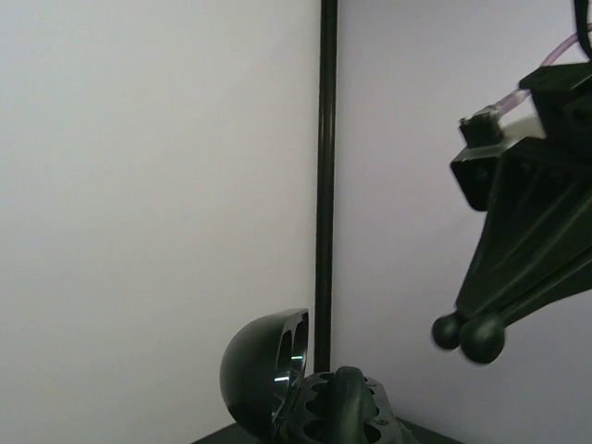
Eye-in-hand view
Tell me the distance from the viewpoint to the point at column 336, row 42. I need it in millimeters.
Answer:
894 millimetres
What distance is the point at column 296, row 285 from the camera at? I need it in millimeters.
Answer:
885 millimetres
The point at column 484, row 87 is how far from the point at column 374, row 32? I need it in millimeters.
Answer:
283 millimetres
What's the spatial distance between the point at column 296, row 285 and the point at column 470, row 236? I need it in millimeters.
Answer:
382 millimetres
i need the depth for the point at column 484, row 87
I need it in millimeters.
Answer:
674 millimetres
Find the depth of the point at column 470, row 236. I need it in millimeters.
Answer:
691 millimetres
